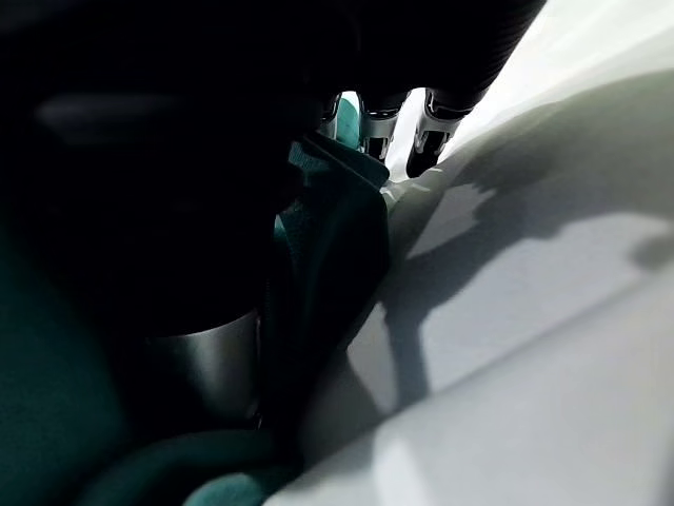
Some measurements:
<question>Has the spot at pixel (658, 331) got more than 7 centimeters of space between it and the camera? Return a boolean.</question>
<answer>false</answer>
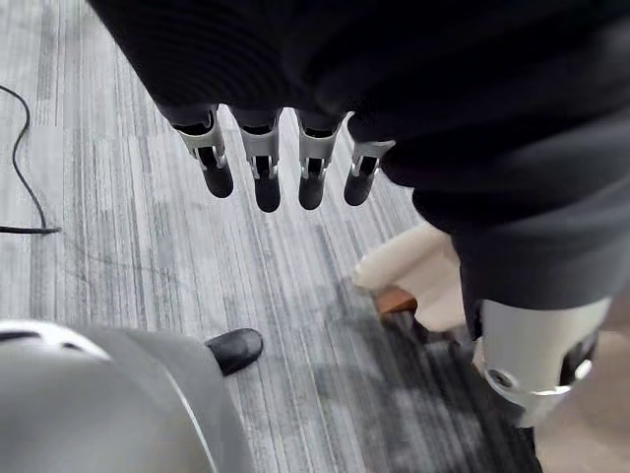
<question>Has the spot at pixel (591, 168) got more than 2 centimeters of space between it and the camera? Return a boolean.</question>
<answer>true</answer>
